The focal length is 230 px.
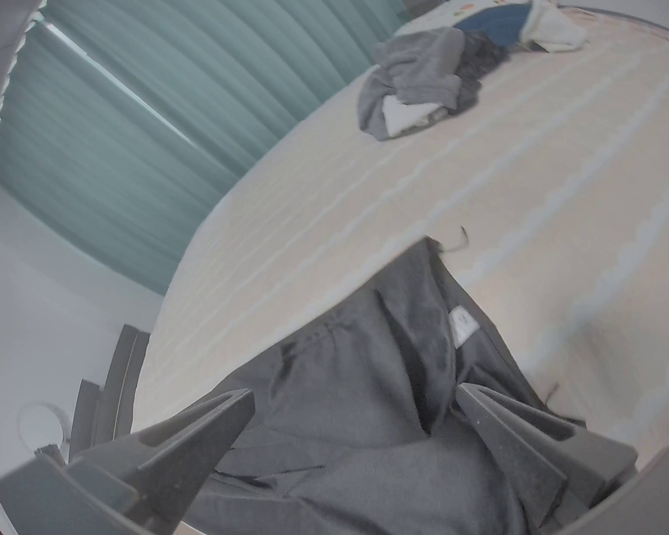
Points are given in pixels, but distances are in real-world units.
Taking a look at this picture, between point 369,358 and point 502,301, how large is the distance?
106 mm

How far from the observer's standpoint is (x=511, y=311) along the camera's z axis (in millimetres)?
125

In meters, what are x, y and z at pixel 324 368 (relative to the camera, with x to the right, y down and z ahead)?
(-0.010, 0.087, 0.185)

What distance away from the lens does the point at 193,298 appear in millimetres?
608

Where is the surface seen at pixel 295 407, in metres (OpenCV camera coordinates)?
(-0.037, 0.125, 0.180)

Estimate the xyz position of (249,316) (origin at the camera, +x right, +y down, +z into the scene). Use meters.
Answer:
(-0.133, 0.076, 0.338)

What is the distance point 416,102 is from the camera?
275 mm

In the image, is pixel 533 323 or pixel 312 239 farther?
pixel 312 239

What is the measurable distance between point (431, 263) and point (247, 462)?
0.271 meters

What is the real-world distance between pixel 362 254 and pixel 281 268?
151 millimetres

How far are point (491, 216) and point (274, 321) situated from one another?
271mm

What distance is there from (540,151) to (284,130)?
1.548m

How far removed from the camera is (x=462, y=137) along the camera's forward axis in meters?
0.242

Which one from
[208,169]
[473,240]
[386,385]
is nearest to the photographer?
[386,385]

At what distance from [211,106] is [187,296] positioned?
4.127 feet

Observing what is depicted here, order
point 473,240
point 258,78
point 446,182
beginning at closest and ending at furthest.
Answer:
point 473,240 → point 446,182 → point 258,78

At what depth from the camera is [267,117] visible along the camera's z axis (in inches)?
51.03

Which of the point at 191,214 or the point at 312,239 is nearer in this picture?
the point at 312,239

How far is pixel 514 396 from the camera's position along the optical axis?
9.5 centimetres

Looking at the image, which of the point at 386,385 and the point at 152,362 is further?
the point at 152,362

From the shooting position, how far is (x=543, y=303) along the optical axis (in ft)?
0.369

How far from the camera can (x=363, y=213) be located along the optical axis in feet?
0.935

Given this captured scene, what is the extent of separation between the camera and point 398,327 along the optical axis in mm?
164
